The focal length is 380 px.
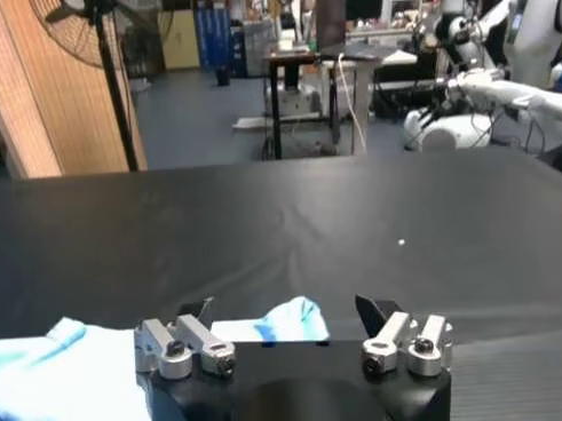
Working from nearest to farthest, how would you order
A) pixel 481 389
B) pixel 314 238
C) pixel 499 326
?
pixel 481 389 → pixel 499 326 → pixel 314 238

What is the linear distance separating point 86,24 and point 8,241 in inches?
55.54

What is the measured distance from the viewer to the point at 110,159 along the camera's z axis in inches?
74.07

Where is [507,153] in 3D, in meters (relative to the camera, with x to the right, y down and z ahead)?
(0.334, -0.083, 0.565)

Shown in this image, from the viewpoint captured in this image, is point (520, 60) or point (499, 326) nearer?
point (499, 326)

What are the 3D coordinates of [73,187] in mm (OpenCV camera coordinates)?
(-312, -35, 556)

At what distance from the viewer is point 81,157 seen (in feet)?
6.09

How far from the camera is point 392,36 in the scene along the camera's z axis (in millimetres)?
3105

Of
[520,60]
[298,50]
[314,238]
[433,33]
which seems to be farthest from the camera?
[433,33]

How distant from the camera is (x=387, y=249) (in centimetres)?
37.3

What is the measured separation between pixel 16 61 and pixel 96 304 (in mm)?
1314

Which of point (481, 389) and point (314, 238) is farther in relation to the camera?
point (314, 238)

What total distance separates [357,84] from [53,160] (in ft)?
4.10

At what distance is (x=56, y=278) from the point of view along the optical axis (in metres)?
0.36

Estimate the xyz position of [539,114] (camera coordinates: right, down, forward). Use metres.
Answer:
(0.938, -0.346, 1.391)

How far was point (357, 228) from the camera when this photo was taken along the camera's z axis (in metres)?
0.41

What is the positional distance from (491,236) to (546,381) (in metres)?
0.17

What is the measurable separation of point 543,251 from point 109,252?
0.43 meters

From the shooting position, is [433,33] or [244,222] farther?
[433,33]

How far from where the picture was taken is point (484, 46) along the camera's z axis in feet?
7.58

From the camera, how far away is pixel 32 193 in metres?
0.54

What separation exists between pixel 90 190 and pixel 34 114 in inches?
39.84

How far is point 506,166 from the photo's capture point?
1.737ft
